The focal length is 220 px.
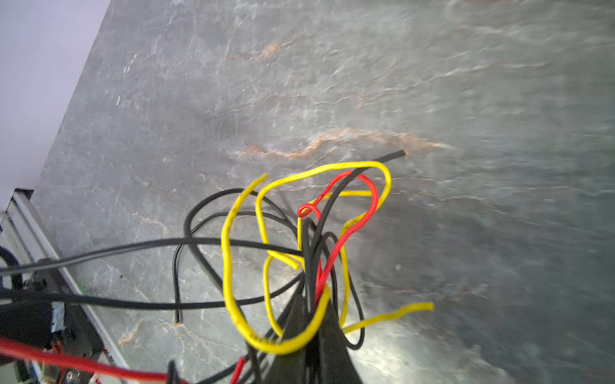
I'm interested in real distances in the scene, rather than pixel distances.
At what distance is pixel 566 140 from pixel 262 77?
0.23 metres

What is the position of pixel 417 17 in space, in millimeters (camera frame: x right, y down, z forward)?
(82, -120, 165)

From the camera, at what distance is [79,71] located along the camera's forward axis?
403 mm

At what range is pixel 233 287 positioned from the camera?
0.19 m

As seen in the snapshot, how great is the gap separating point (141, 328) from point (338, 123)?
11.19 inches

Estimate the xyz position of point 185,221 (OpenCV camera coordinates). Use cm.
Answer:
(-13.1, 3.6, 22.6)

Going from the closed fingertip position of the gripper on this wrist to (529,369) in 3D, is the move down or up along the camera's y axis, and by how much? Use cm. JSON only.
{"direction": "down", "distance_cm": 4.0}

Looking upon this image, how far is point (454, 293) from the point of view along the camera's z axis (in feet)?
0.43

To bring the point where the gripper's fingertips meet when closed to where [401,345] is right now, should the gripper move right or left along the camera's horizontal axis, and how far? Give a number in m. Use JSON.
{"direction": "right", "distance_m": 0.058}

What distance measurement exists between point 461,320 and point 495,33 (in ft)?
0.57

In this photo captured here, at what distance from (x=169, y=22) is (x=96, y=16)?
0.25m

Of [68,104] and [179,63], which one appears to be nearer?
[179,63]

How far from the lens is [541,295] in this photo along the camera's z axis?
11.5 centimetres

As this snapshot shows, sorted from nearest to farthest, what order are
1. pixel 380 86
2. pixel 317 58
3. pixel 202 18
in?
pixel 380 86 < pixel 317 58 < pixel 202 18

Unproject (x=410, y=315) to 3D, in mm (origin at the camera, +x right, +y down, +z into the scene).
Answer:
(63, 78, 137)

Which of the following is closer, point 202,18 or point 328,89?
point 328,89

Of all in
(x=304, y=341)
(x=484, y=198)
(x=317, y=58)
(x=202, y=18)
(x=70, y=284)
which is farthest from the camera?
(x=70, y=284)

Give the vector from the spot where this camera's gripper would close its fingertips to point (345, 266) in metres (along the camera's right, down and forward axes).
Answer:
(0.024, 0.001, 0.052)

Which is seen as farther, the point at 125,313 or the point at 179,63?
the point at 179,63

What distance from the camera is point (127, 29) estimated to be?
0.35m

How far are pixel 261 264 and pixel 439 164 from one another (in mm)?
154

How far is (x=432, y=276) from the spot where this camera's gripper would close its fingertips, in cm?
8.8

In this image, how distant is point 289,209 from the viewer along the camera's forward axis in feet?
0.60

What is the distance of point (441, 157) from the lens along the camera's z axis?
0.472ft

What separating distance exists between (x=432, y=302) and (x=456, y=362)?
0.100 feet

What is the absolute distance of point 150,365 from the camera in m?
0.22

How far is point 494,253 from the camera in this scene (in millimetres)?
126
